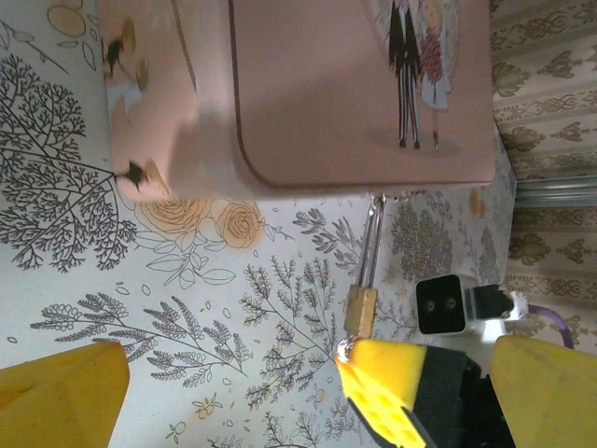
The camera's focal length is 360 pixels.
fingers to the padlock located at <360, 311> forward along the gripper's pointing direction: 8 centimetres.
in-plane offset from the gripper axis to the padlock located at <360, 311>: Right 3 centimetres and down 5 centimetres.
